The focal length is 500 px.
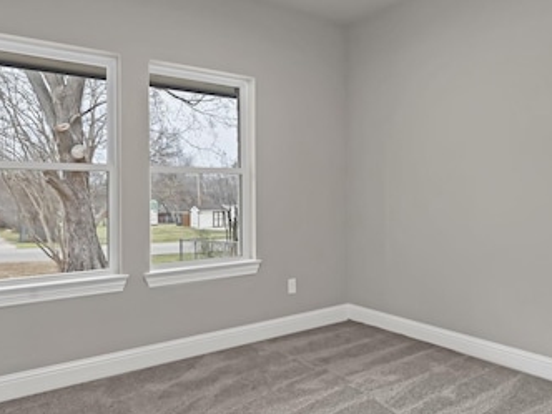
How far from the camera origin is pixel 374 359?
3.43 metres

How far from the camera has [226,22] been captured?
3715mm

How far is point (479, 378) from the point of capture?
121 inches

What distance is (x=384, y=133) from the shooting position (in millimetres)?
4124

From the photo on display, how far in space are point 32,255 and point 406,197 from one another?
270 cm

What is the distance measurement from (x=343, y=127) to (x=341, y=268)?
1.28 m

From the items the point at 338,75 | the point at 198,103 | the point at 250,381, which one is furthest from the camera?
the point at 338,75

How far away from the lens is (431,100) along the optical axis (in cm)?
374

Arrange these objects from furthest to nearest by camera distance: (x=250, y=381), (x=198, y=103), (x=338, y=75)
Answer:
(x=338, y=75), (x=198, y=103), (x=250, y=381)

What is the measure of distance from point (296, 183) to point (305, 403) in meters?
1.89

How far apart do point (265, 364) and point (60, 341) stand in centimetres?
130

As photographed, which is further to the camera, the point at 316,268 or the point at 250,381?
the point at 316,268

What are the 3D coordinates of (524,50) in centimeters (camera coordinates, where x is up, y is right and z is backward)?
(100, 159, -315)

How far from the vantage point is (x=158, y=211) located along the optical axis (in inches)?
139

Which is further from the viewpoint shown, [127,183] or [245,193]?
[245,193]

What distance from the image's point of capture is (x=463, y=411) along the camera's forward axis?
264 cm

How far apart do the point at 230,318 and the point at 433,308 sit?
155 cm

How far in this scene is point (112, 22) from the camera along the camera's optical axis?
3.19 meters

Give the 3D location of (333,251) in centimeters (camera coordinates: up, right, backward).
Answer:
(-40, 51, -443)

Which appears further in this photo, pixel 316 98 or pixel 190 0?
pixel 316 98

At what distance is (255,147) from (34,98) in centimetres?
158

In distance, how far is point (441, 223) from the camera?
12.1 ft

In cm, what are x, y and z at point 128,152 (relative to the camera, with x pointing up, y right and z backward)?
(36, -96, -327)
